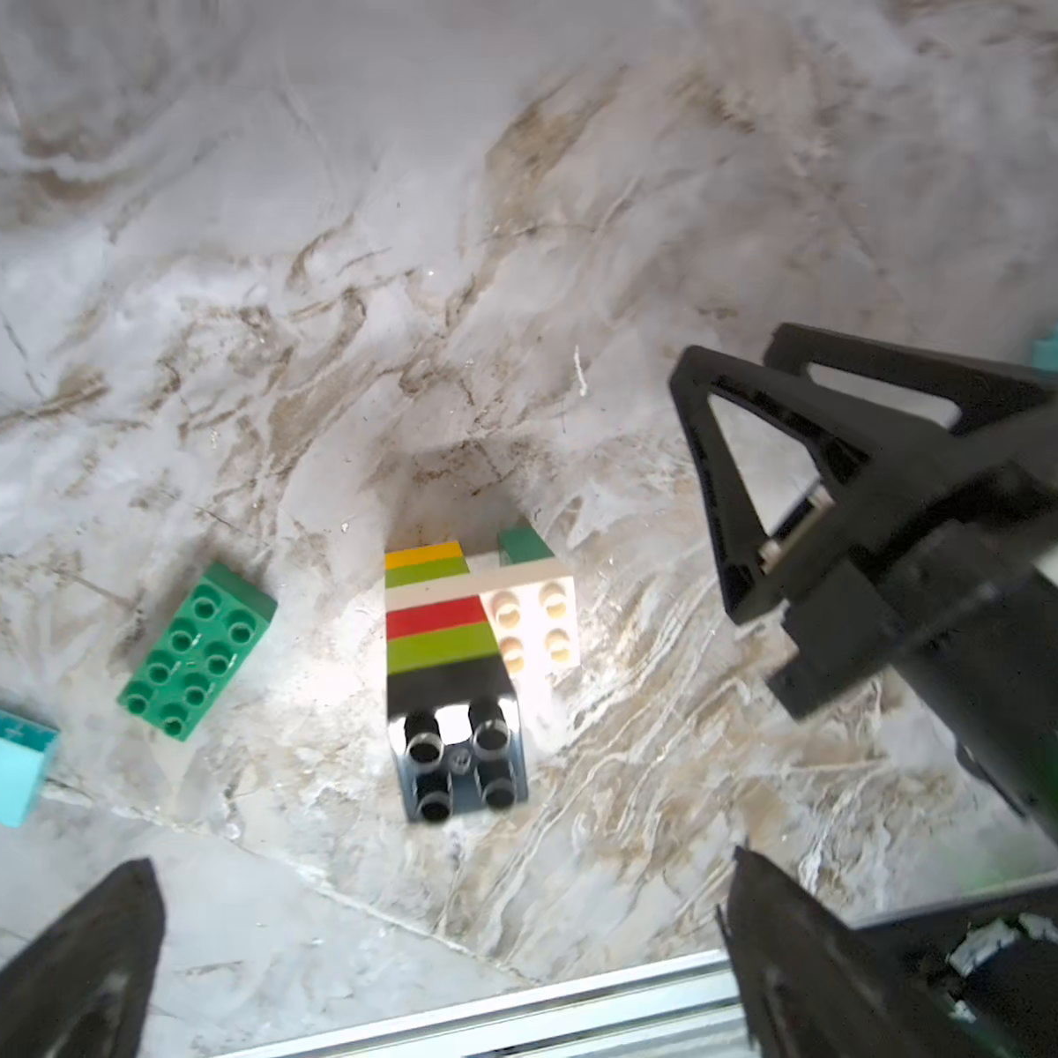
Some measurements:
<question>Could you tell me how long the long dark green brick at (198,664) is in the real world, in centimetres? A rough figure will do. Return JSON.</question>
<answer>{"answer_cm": 7}</answer>
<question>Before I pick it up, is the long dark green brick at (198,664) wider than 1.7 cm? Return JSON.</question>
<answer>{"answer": true}</answer>
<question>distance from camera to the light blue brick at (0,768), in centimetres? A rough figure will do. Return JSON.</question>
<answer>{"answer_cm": 25}</answer>
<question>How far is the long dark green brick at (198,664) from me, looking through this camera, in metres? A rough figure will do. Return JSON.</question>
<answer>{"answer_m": 0.24}</answer>
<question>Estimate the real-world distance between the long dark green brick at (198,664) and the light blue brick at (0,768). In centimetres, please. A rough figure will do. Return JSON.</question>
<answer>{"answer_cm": 10}</answer>
